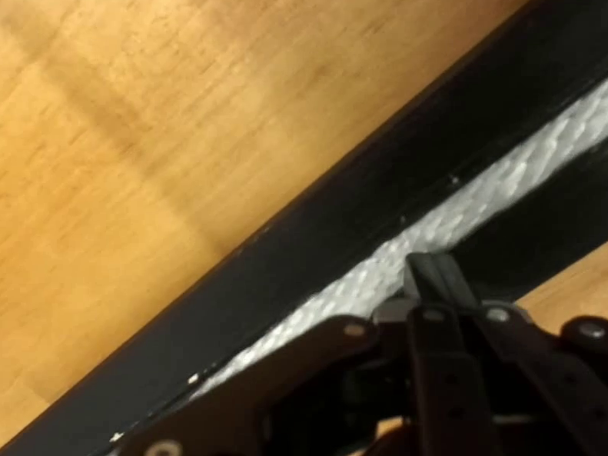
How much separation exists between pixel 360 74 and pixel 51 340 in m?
0.191

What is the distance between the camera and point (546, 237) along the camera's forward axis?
162 millimetres

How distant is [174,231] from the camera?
9.58 inches

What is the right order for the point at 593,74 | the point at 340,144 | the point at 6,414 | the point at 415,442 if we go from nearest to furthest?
the point at 415,442
the point at 593,74
the point at 340,144
the point at 6,414

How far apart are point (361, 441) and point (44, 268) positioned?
0.633 feet

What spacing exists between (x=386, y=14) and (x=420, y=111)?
0.200 ft

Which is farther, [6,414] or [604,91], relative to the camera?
[6,414]

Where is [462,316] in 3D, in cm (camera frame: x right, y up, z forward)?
(3.6, -2.0, 12.8)

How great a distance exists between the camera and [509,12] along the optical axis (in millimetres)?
191

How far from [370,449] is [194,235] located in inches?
6.55

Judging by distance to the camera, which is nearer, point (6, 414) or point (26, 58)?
point (26, 58)

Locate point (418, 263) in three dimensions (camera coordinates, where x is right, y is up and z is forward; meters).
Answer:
(0.032, -0.010, 0.158)

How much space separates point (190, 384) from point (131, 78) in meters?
0.118

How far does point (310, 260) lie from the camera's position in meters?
0.175

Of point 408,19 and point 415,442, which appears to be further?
point 408,19

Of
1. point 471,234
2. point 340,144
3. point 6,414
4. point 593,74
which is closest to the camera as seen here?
point 593,74

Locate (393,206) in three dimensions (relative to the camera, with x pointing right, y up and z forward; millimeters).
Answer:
(27, 6, 165)

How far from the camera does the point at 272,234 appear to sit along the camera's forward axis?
0.571ft

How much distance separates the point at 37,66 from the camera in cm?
22.5

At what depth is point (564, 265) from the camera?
164mm

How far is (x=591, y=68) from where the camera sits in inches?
5.65

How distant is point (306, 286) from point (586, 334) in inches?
3.40

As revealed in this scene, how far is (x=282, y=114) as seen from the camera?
0.217 metres
